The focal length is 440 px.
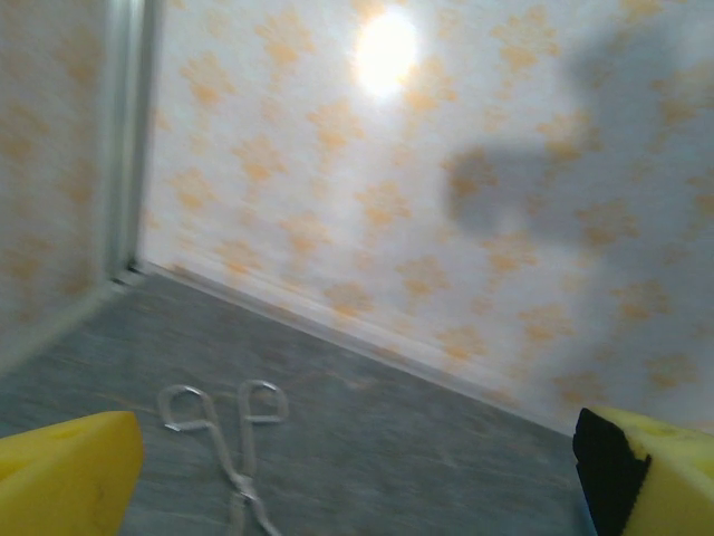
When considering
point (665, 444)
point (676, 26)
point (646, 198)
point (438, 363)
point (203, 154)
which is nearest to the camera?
point (665, 444)

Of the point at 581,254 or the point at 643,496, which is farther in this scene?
the point at 581,254

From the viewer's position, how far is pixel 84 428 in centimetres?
8.2

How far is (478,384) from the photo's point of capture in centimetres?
52.1

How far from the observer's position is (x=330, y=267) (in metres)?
0.51

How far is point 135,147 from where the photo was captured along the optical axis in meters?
0.48

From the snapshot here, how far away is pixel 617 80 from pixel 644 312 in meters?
0.23

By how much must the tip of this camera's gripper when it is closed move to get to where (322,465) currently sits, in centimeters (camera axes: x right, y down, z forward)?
(-2.5, 12.7, 26.8)

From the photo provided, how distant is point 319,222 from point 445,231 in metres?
0.14

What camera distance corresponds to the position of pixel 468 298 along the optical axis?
0.49 metres

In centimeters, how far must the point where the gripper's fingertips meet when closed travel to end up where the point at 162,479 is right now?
28.2

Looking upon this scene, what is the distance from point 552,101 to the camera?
395mm

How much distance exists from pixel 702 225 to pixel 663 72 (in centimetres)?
14.7

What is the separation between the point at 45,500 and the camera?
2.71 inches

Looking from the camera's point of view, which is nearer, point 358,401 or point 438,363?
point 358,401

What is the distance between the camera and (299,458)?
0.36 m

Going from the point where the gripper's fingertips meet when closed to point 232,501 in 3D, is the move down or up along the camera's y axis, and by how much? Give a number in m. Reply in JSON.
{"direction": "down", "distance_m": 0.132}

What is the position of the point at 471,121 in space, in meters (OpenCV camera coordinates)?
(0.114, -0.141, 0.417)

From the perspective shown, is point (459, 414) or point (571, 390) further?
point (571, 390)

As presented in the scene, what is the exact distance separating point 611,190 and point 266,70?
0.36m

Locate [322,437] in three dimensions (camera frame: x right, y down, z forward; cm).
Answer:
(-2.5, 14.8, 38.6)

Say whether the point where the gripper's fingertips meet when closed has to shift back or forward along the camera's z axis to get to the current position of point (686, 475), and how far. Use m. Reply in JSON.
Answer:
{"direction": "back", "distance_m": 0.031}

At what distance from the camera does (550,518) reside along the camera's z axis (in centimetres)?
38.1

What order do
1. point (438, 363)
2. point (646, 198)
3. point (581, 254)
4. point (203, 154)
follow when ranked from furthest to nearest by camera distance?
point (438, 363)
point (203, 154)
point (581, 254)
point (646, 198)

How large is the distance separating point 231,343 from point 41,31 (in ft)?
1.04

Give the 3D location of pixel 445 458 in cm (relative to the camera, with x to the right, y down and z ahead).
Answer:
(8.7, 17.6, 40.6)

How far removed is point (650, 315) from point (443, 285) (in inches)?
8.43
